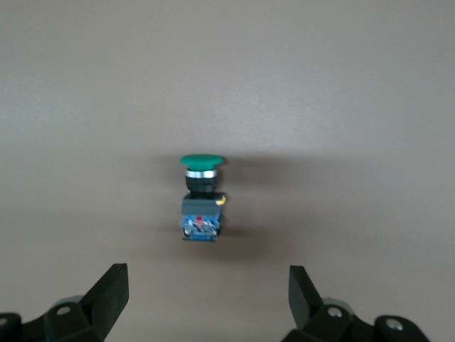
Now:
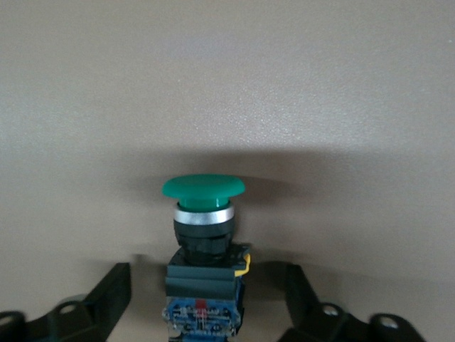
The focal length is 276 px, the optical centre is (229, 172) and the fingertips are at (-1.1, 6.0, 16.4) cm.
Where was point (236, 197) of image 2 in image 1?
[218, 166]
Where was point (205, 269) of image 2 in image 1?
[201, 200]
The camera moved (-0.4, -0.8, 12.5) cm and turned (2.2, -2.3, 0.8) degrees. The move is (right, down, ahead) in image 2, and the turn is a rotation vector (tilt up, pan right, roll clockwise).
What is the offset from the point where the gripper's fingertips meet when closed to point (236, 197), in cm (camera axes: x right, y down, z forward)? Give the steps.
In image 1: (218, 166)
Lens distortion: small
Corrected for the turn = (218, 166) rotated by (-2.2, 2.3, -0.8) degrees = (229, 177)
Shift in y = 177 - 197 = -20 px
Pixels from centre = 177 - 172 = 5 px
Depth = (focal length × move down - pixels from centre × move ahead) / shift = (276 × (-0.8) - 5 × 12.5) / (-20) = (-220.8 - 62.5) / (-20) = -283.3 / (-20) = 14.2 cm
Right of the camera = (x - centre x) × depth / focal length = (236 - 229) × 14.2 / 276 = 0.4 cm
Down from the camera = (y - centre y) × depth / focal length = (197 - 172) × 14.2 / 276 = 1.3 cm
From the fingertips = (right, down, depth) - fingertips = (0.4, 1.3, 14.2) - (-1.1, 6.0, 16.4) = (1.5, -4.7, -2.2) cm
Between the fingers? no
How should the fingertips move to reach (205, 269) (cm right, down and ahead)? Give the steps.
In image 1: (201, 200)
Lens distortion: small
Corrected for the turn = (201, 200) rotated by (-2.2, 2.3, -0.8) degrees = (213, 211)
Shift in y = 211 - 269 = -58 px
Pixels from centre = 211 - 172 = 39 px
Depth = (focal length × move down - pixels from centre × move ahead) / shift = (276 × (-0.8) - 39 × 12.5) / (-58) = (-220.8 - 487.5) / (-58) = -708.3 / (-58) = 12.2 cm
Right of the camera = (x - centre x) × depth / focal length = (205 - 229) × 12.2 / 276 = -1.1 cm
Down from the camera = (y - centre y) × depth / focal length = (269 - 172) × 12.2 / 276 = 4.3 cm
From the fingertips = (right, down, depth) - fingertips = (-1.1, 4.3, 12.2) - (-1.1, 6.0, 16.4) = (0.0, -1.7, -4.2) cm
Between the fingers? no
